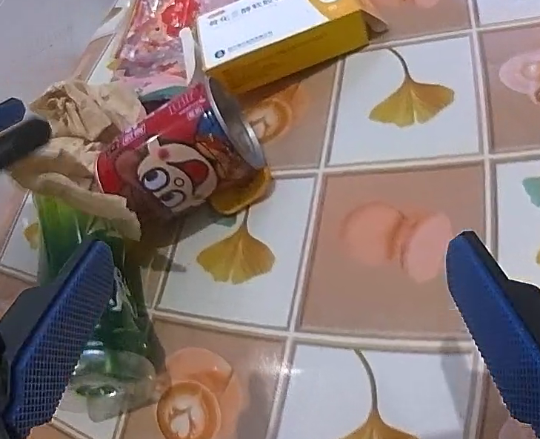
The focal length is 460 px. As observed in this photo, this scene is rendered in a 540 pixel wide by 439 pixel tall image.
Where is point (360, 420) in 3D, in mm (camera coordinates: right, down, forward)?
(41, 97, 200)

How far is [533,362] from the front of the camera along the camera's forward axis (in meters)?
0.071

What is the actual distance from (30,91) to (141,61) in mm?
199

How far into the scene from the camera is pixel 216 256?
28.3 cm

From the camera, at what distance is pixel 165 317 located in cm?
28.0

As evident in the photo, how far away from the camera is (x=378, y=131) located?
0.268 meters

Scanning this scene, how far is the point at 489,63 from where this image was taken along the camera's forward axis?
0.811 ft

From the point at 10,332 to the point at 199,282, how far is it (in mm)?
202

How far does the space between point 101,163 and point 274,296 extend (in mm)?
130

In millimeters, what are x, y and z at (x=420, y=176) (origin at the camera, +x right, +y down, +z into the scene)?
(83, -22, 242)

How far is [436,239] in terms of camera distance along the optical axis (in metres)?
0.222

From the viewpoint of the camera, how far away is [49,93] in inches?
11.73

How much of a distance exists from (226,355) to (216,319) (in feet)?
0.078

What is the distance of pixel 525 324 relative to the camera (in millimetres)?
79

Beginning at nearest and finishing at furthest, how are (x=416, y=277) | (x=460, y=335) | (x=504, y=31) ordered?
1. (x=460, y=335)
2. (x=416, y=277)
3. (x=504, y=31)

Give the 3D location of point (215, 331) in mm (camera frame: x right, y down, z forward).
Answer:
(-31, 66, 259)

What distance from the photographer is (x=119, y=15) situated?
0.509m

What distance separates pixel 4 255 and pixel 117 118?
19.1 centimetres

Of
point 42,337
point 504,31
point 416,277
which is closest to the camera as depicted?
point 42,337

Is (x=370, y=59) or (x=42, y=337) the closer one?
(x=42, y=337)

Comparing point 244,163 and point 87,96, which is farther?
point 87,96

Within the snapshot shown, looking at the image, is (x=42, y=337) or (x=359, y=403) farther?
(x=359, y=403)

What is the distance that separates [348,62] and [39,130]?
0.209 meters
